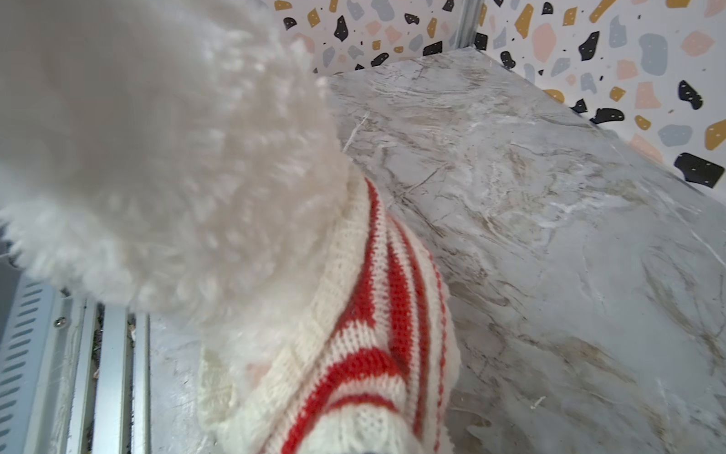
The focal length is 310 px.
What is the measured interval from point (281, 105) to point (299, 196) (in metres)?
0.02

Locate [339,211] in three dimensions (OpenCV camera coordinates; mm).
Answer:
(-7, -5, 95)

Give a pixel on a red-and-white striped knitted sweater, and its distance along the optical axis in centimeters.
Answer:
(364, 343), 8.5 centimeters

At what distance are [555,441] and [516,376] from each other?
49 millimetres

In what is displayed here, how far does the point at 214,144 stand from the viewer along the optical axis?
0.234 feet

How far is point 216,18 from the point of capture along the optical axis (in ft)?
0.22

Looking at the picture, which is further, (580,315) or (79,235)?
(580,315)

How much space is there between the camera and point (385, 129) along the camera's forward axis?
52.1cm

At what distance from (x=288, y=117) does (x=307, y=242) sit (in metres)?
0.03

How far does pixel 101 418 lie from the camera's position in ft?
0.81

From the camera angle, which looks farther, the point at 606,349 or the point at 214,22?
the point at 606,349

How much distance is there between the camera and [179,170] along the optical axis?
0.07 m

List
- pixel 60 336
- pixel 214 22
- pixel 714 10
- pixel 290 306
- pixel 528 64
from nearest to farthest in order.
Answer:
pixel 214 22 < pixel 290 306 < pixel 60 336 < pixel 714 10 < pixel 528 64

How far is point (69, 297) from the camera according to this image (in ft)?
1.02

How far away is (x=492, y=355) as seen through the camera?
29.0 centimetres

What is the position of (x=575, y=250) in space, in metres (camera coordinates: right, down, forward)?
(0.251, 0.026, 0.372)

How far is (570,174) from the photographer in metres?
0.46

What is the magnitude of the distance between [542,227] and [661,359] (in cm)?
16.2
